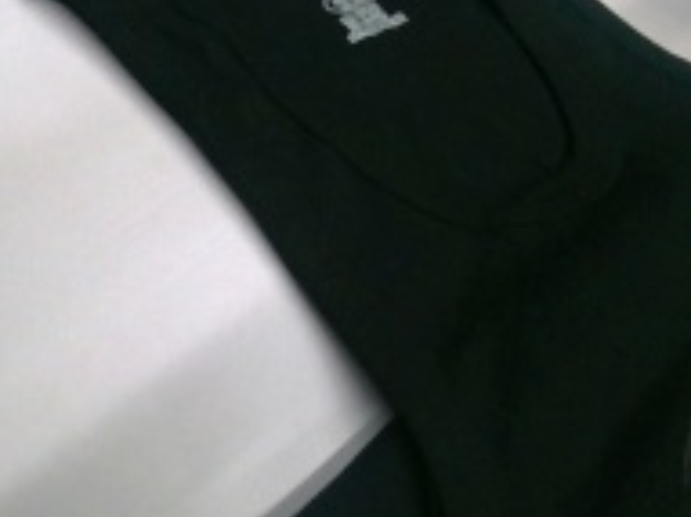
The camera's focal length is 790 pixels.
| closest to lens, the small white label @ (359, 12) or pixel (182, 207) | pixel (182, 207) |
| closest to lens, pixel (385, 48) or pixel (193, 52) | pixel (193, 52) |
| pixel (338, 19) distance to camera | 279 mm |
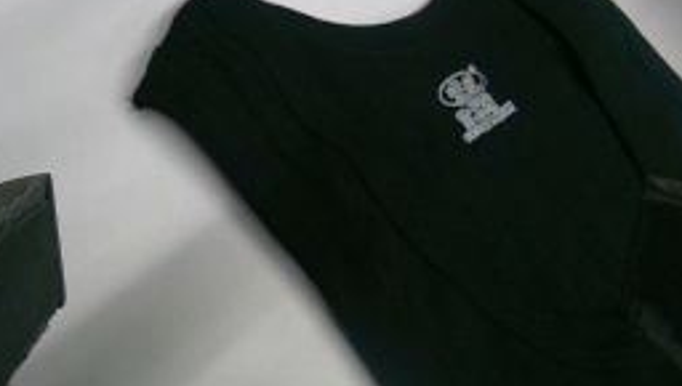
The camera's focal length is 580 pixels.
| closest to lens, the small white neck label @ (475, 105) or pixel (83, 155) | pixel (83, 155) |
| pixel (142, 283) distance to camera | 139 mm |
